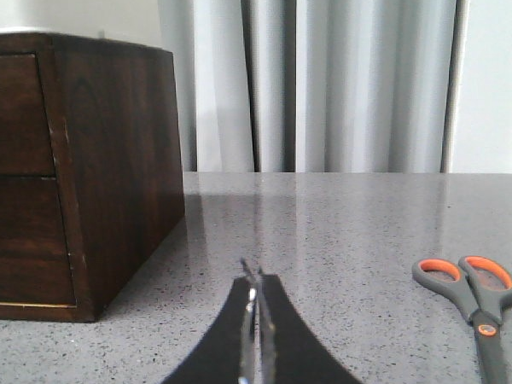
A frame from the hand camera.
Prompt: In this wrist-cam shot, is the drawer at (14, 136) on the left or the right side of the fingers?
Response: left

Prompt: In the wrist camera's image, what's the vertical gap between the drawer at (14, 136) and the gripper's pointing direction, in inches? Digits only. Count up as positive.
Response: +0.3

Prompt: How far does the arm still need to advance before the fingertips are even with the drawer at (14, 136), in inches? Digits only.
Response: 7.0

Prompt: Looking at the image, how far left or right of the fingertips is the scissors at (480, 303), in inches? Digits only. Use signs: + is right.
Response: +6.7

Prompt: tcp to the scissors at (480, 303) along the approach axis, how far
(in inches) Digits only.
Response: 6.6

